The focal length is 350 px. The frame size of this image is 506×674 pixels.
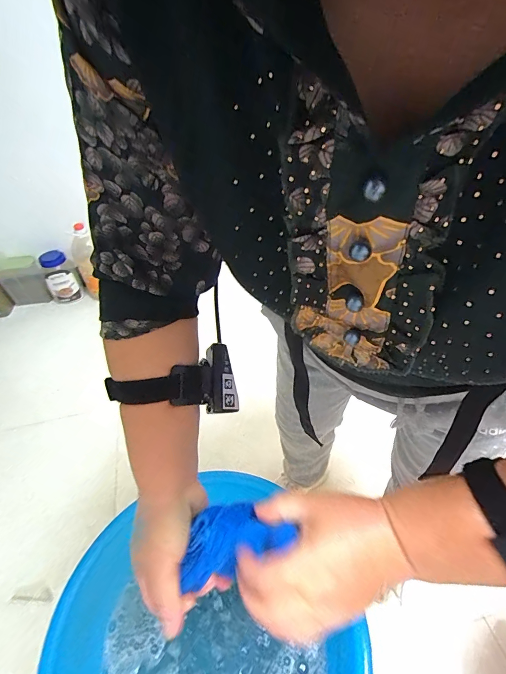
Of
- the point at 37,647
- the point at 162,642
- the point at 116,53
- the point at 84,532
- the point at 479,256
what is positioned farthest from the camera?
the point at 84,532

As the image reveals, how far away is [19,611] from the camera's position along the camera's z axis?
0.81m

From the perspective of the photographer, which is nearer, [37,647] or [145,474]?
[145,474]

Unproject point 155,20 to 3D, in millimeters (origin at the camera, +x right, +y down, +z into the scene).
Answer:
(-42, -138, 151)

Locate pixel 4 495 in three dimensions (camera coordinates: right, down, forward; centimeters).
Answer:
(-74.2, 47.1, 103.4)

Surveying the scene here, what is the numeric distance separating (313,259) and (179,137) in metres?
0.10

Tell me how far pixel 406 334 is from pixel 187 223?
0.17m

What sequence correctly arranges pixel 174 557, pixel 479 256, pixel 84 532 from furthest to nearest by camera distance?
pixel 84 532, pixel 174 557, pixel 479 256

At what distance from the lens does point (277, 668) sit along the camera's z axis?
1.465 feet

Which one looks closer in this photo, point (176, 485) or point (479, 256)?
point (479, 256)

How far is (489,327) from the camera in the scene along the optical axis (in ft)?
0.51

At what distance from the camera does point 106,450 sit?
3.650ft

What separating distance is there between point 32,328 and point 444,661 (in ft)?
6.46

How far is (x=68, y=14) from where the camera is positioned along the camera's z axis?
0.17 m

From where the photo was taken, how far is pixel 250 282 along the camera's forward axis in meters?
0.23

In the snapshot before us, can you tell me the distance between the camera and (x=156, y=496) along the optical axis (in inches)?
11.24

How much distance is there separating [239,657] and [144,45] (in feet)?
2.08

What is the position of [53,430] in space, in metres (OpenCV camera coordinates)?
(-0.688, 0.322, 1.195)

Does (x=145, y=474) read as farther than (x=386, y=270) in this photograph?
Yes

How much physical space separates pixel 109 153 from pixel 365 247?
0.17 m

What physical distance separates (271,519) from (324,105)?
10.94 inches

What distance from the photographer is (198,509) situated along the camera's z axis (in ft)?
1.04

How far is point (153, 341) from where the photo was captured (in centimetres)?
29.0
